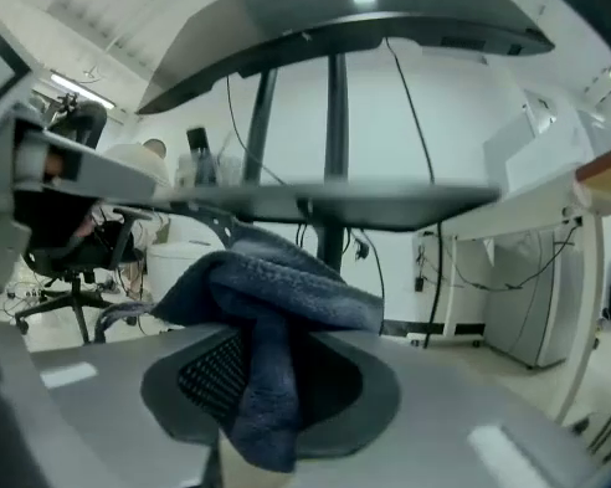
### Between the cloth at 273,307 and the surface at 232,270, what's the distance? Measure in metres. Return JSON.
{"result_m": 0.028}

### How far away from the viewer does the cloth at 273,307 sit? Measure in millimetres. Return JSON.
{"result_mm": 92}

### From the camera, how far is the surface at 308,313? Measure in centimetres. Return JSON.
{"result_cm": 8.9}

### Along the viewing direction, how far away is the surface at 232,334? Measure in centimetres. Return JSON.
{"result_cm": 7.7}

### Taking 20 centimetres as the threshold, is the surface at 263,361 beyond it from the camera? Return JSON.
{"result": false}

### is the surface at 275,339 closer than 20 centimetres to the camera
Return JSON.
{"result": true}

